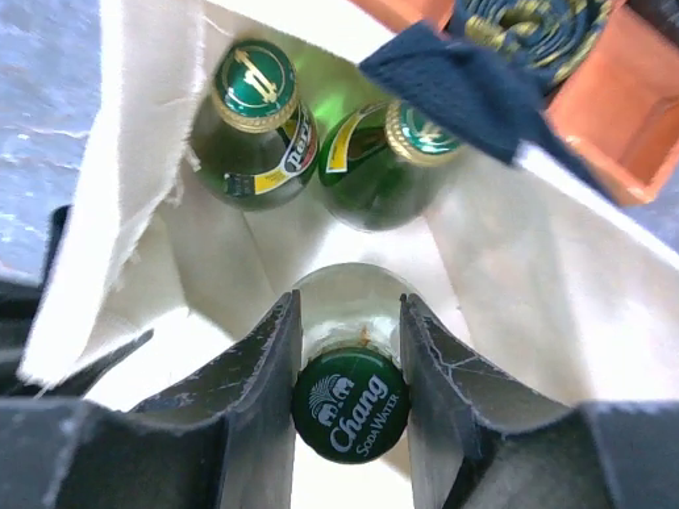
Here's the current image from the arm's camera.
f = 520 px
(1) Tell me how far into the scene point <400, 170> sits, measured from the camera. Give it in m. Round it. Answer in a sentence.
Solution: Measured from the camera, point <400, 170> is 0.21 metres away.
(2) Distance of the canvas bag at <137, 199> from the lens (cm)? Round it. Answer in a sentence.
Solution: From the viewpoint of this photo, the canvas bag at <137, 199> is 14 centimetres away.
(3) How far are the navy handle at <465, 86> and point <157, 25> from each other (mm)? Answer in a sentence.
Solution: As the crow flies, the navy handle at <465, 86> to point <157, 25> is 73 millimetres.
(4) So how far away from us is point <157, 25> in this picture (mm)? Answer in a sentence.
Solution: Measured from the camera, point <157, 25> is 121 millimetres away.
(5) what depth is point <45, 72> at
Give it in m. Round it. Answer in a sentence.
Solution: The range from the camera to point <45, 72> is 0.33 metres.
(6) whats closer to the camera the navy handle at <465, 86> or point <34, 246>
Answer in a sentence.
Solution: Looking at the navy handle at <465, 86> and point <34, 246>, the camera sits closer to the navy handle at <465, 86>.
